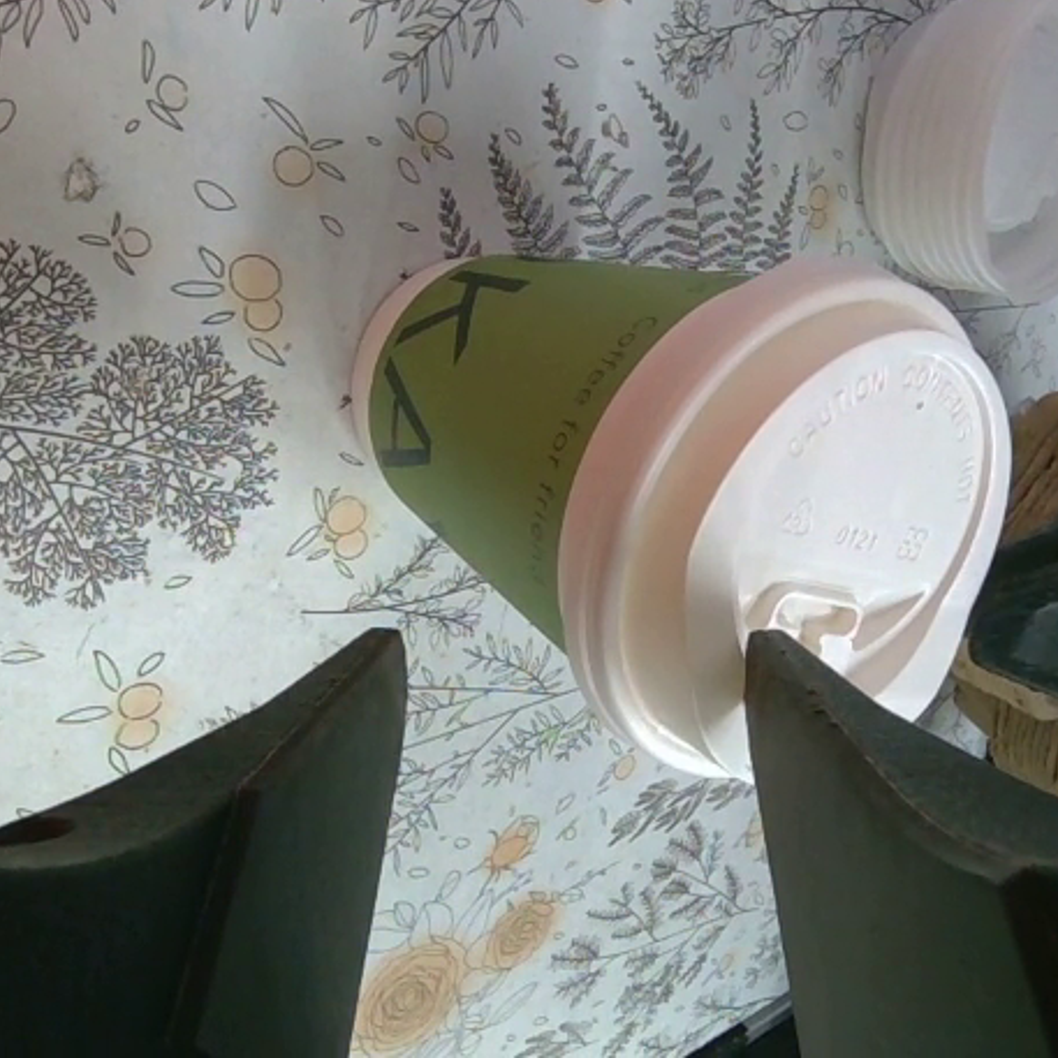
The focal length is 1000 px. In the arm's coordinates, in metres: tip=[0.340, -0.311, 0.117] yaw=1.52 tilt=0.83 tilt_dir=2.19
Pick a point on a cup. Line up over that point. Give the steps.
Cup: at (695, 491)
Where the gripper would land: (578, 638)
Offset right in the picture: about 0.009 m
Offset up in the picture: about 0.025 m
Picture right, in the arm's axes = (cos(yaw), sin(yaw)) = (cos(1.52), sin(1.52)) = (0.051, 0.999)
Picture up, in the arm's axes = (-sin(yaw), cos(yaw)) = (-0.999, 0.051)
Move = offset right * picture right + offset up * picture up = 0.009 * (0.051, 0.999) + 0.025 * (-0.999, 0.051) = (-0.025, 0.010) m
Goal = tip + move = (0.340, -0.311) + (-0.025, 0.010) = (0.315, -0.301) m
Distance to move = sqrt((-0.025)^2 + 0.010^2) = 0.027 m
Lined up already (within 0.02 m)? 0.027 >= 0.02, so no
